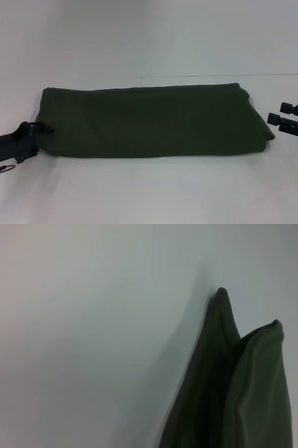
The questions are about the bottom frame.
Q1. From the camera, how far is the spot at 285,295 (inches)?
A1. That's 20.0 inches.

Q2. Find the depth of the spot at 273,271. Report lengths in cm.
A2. Close to 47.5 centimetres.

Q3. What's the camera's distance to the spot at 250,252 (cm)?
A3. It's 40.6 centimetres away.

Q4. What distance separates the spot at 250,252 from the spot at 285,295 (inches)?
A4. 5.2 inches or so.

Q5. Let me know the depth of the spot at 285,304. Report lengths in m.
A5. Looks like 0.501 metres.

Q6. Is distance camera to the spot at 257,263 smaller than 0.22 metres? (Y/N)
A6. N

